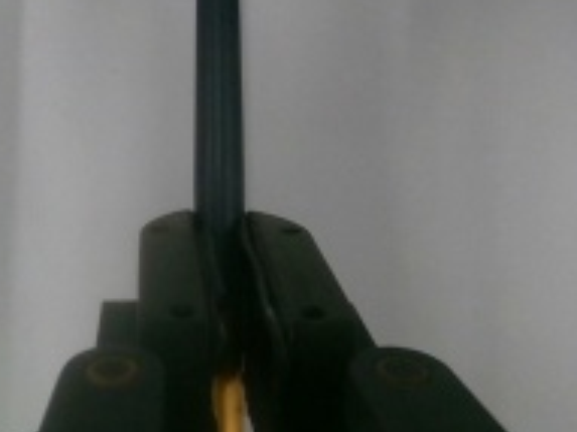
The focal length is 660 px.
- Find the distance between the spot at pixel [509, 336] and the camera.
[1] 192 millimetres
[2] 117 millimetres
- 1
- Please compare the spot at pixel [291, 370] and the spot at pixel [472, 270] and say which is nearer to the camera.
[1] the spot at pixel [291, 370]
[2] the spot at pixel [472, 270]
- 1
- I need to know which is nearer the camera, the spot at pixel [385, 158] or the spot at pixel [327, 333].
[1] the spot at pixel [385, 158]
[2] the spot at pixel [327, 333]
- 2
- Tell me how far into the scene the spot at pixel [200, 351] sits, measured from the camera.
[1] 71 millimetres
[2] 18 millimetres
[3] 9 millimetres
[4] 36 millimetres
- 1
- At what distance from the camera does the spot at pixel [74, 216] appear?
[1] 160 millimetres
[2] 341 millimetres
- 1
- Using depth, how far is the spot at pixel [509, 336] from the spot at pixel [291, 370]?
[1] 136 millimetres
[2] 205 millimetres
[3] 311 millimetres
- 1
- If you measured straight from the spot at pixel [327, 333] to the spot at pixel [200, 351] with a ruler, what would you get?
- 14 millimetres
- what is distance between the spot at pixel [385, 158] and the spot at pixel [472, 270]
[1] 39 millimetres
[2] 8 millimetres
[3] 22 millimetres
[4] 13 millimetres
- 1
